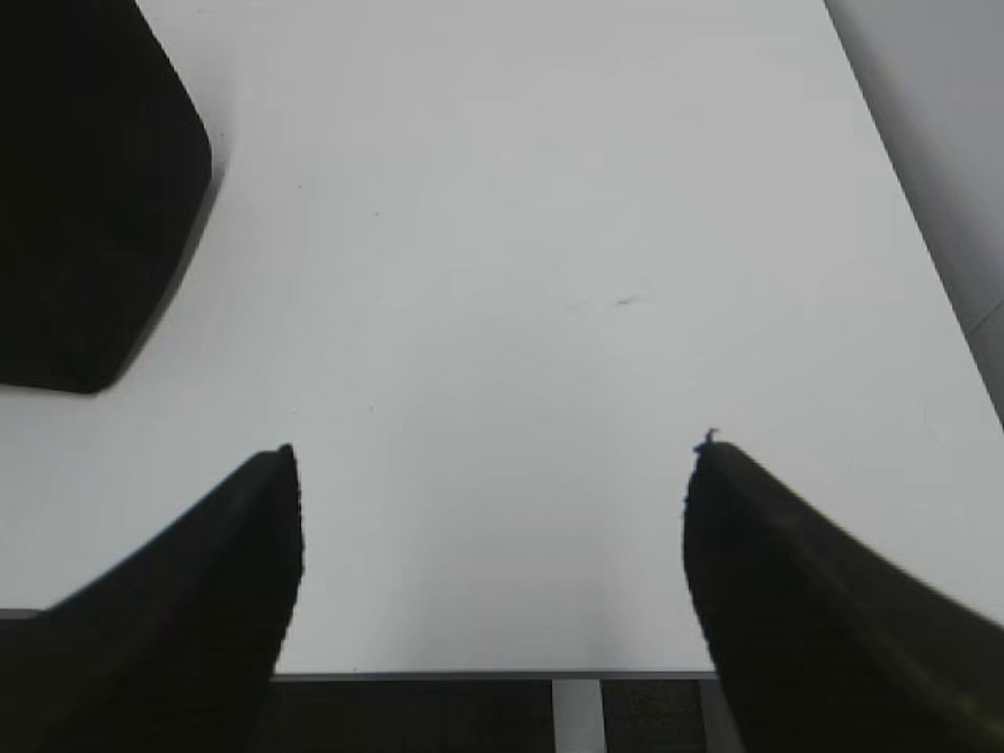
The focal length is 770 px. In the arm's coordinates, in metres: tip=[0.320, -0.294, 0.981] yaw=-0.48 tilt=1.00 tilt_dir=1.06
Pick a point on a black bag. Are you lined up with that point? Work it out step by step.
Black bag: at (79, 189)
Spot straight below the gripper: (464, 708)
Offset right in the picture ≈ -0.154 m
Offset up in the picture ≈ 0.177 m
Picture right, in the arm's axes = (cos(yaw), sin(yaw)) = (cos(-0.48), sin(-0.48)) = (0.887, -0.462)
Picture up, in the arm's axes = (-sin(yaw), cos(yaw)) = (0.462, 0.887)
Move = offset right · picture right + offset up · picture up = -0.154 · (0.887, -0.462) + 0.177 · (0.462, 0.887) = (-0.055, 0.228) m
Target = tip + move = (0.320, -0.294) + (-0.055, 0.228) = (0.265, -0.066) m
Length of the move = √((-0.055)² + 0.228²) = 0.235 m
Lined up (within 0.02 m)? 0.235 ≥ 0.02, so no
